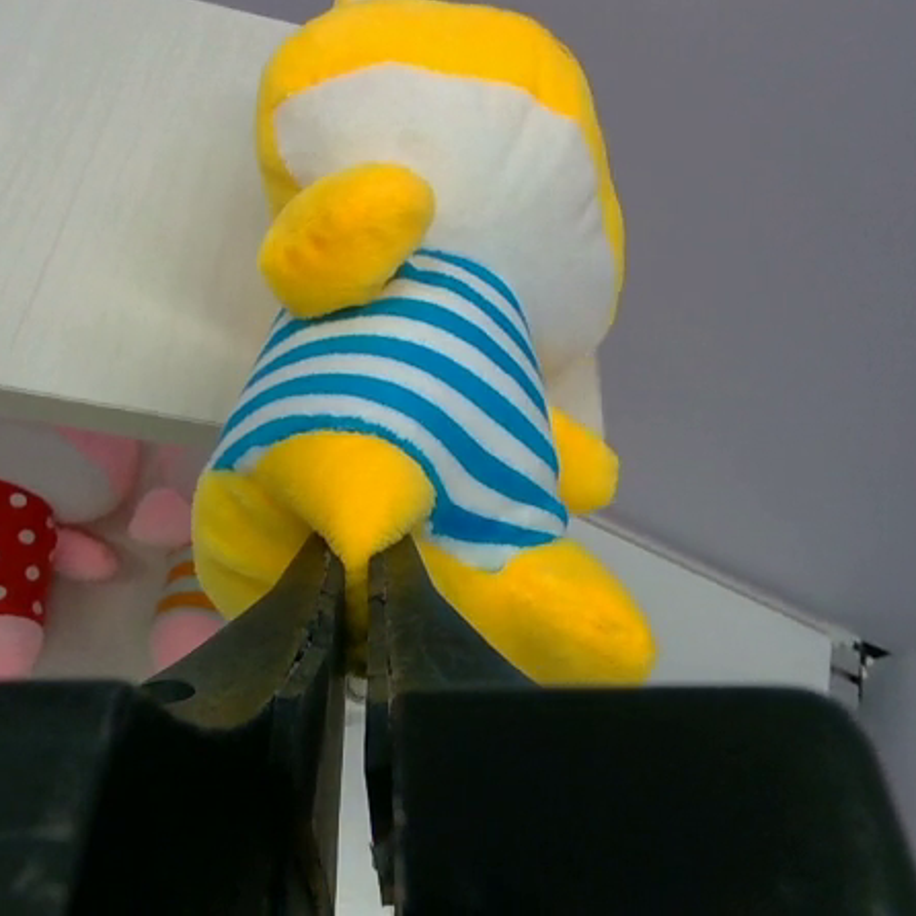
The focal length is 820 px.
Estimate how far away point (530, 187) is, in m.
0.177
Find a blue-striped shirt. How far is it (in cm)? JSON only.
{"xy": [426, 370], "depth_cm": 14.6}
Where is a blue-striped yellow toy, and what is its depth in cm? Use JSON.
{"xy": [444, 243], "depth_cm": 17.3}
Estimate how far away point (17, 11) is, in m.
0.292
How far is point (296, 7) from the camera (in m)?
0.433
